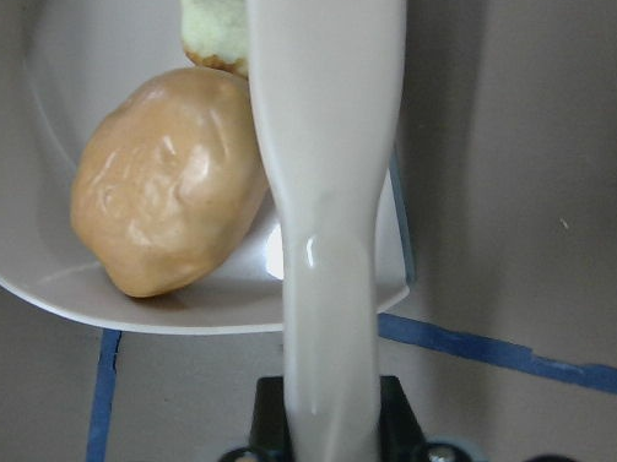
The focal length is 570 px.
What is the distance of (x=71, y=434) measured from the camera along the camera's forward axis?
279 mm

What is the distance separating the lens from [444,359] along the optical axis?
0.771 ft

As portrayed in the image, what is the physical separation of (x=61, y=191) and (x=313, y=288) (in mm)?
162

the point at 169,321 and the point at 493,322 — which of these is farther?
the point at 493,322

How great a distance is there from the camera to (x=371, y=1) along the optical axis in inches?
5.17

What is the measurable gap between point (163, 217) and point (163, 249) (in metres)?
0.01

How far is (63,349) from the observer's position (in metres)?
0.28

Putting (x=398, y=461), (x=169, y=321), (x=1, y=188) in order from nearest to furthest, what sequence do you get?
(x=398, y=461) → (x=169, y=321) → (x=1, y=188)

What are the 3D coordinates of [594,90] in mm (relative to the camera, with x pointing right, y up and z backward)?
(105, 52, -213)

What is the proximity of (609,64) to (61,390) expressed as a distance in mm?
277

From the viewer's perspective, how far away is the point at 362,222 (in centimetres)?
13.6

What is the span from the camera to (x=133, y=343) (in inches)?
10.49

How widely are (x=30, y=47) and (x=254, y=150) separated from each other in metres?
0.15

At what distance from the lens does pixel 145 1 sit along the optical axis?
0.25 m

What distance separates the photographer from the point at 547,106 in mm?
217

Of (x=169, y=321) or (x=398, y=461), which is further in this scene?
(x=169, y=321)

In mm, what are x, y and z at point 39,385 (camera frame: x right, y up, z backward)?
(-133, -77, -280)

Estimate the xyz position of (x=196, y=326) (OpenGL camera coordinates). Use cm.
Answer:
(-4.1, -3.5, -20.9)

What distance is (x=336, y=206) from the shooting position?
0.442 feet

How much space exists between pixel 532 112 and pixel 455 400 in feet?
0.39

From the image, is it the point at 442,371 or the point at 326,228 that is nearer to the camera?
the point at 326,228

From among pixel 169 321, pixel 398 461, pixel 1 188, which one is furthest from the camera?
pixel 1 188

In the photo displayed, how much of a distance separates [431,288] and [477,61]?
91 mm
